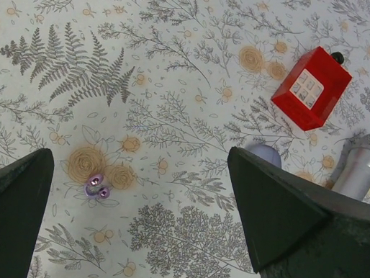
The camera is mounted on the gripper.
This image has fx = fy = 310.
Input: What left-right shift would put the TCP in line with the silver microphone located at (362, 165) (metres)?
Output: right: 0.282 m
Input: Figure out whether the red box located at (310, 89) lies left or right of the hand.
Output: right
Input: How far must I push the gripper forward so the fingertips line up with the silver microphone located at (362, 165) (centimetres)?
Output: about 12.3 cm
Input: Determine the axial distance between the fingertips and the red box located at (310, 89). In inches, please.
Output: about 9.2 in
